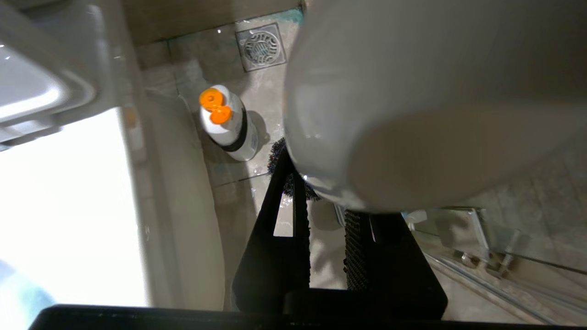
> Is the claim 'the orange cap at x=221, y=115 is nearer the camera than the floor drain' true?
yes
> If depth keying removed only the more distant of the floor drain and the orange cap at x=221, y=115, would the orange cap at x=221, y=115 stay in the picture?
yes
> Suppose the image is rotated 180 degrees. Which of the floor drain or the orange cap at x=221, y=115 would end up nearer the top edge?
the orange cap
